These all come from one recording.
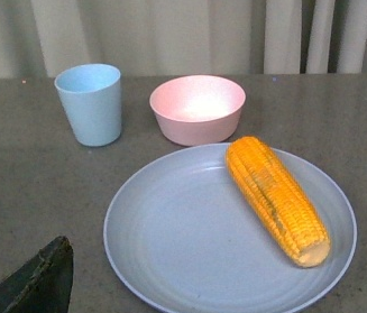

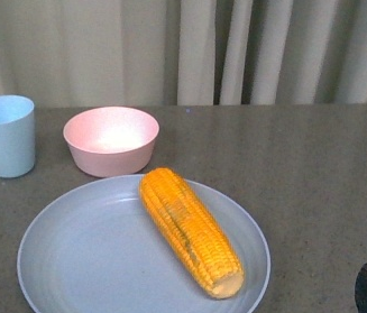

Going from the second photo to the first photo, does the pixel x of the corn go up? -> yes
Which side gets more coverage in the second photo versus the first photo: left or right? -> right
